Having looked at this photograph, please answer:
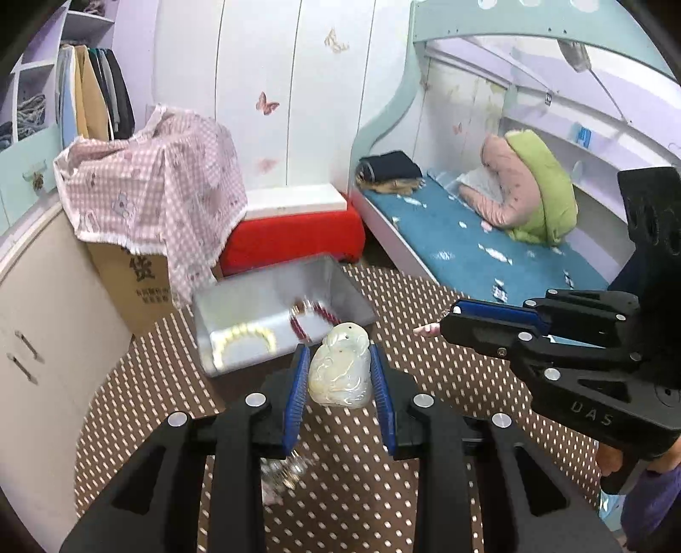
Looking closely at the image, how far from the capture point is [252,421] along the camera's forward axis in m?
0.072

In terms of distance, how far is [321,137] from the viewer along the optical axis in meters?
1.330

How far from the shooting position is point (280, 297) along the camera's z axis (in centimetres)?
27.5

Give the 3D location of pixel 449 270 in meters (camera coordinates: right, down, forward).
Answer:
(0.385, -0.051, 0.880)

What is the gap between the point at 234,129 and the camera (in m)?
1.151

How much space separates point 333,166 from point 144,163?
1.140 meters

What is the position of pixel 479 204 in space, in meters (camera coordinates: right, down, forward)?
(0.771, -0.443, 1.272)

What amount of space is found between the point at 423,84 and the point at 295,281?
5.351 ft

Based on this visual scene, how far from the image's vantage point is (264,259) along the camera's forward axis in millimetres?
1328

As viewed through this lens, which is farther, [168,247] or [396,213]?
[396,213]

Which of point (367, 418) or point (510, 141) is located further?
point (510, 141)

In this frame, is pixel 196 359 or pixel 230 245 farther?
pixel 230 245

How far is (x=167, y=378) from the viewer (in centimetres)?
21.3

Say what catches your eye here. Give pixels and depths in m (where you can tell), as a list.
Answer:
- covered box (141, 272): 0.752 m
- pale bead bracelet (245, 334)
- pale jade pendant (341, 370): 0.118 m
- red bead bracelet (311, 317)
- brown dotted table (341, 502): 0.150 m
- metal tin (238, 306): 0.253 m

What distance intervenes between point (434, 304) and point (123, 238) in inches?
33.73

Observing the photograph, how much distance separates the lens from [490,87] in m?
1.257

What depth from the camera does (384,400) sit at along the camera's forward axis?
0.085 metres

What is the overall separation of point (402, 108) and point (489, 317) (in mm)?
1600
